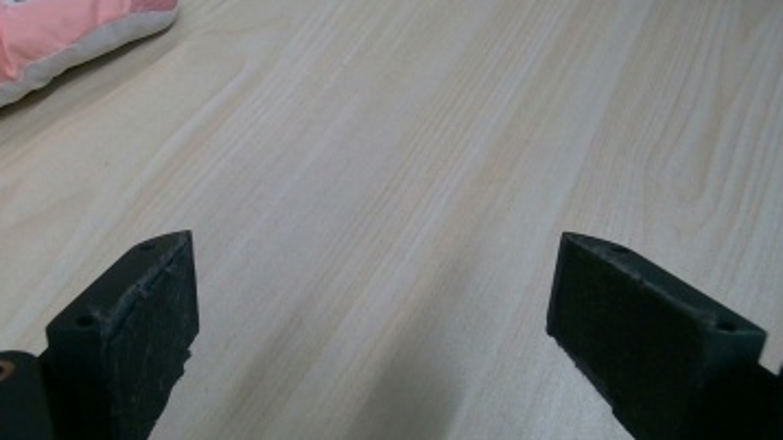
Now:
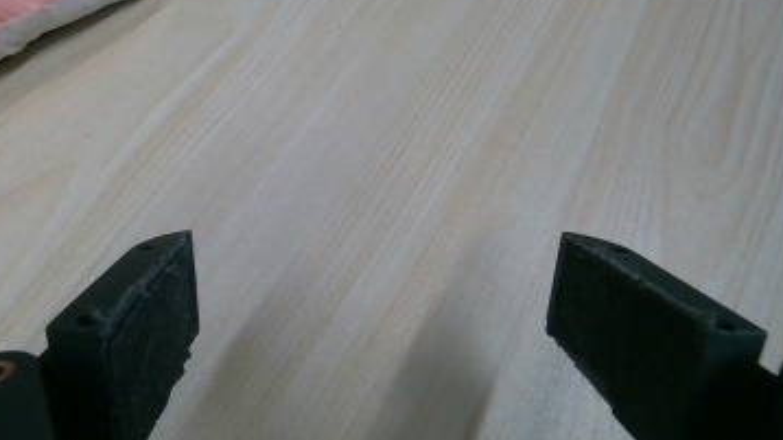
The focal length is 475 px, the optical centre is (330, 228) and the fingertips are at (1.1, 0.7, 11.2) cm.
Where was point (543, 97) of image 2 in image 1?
[532, 135]
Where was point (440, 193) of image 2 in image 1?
[433, 225]
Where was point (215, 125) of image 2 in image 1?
[224, 157]
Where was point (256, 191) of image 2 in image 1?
[261, 220]
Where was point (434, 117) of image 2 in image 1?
[428, 152]
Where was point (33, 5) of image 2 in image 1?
[61, 45]
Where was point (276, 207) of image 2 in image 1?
[279, 234]
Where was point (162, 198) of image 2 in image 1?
[173, 224]
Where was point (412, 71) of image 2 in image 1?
[409, 108]
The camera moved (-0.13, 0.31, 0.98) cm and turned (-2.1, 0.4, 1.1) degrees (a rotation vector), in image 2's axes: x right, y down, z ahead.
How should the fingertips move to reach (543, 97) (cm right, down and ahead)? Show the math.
Match in image 1: (532, 135)
Lens distortion: small
With the camera's turn undone = (532, 135) rotated by (2.1, -0.4, -1.1) degrees = (528, 113)
Disparity in y = 113 − 97 = 16 px
Pixels from centre = 113 − 228 = -115 px
Depth = (focal length × move down − pixels from centre × move ahead) / disparity = (475 × 0.31 − (-115) × 0.98) / 16 = (147.25 − (-112.7)) / 16 = 259.95 / 16 = 16.2 cm
Right of the camera = (x − centre x) × depth / focal length = (543 − 330) × 16.2 / 475 = 7.3 cm
Down from the camera = (y − centre y) × depth / focal length = (97 − 228) × 16.2 / 475 = -4.5 cm
From the fingertips = (right, down, depth) − fingertips = (7.3, -4.5, 16.2) − (1.1, 0.7, 11.2) = (6.2, -5.2, 5.0) cm
Would the fingertips close on that exact spot? no
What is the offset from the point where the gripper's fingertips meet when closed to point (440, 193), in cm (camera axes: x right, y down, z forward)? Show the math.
Match in image 1: (433, 225)
Lens distortion: small
With the camera's turn undone = (433, 225) rotated by (2.1, -0.4, -1.1) degrees = (429, 206)
Disparity in y = 206 − 193 = 13 px
Pixels from centre = 206 − 228 = -22 px
Depth = (focal length × move down − pixels from centre × move ahead) / disparity = (475 × 0.31 − (-22) × 0.98) / 13 = (147.25 − (-21.56)) / 13 = 168.81 / 13 = 13.0 cm
Right of the camera = (x − centre x) × depth / focal length = (440 − 330) × 13.0 / 475 = 3.0 cm
Down from the camera = (y − centre y) × depth / focal length = (193 − 228) × 13.0 / 475 = -1.0 cm
From the fingertips = (right, down, depth) − fingertips = (3.0, -1.0, 13.0) − (1.1, 0.7, 11.2) = (1.9, -1.7, 1.8) cm
Would the fingertips close on that exact spot? no
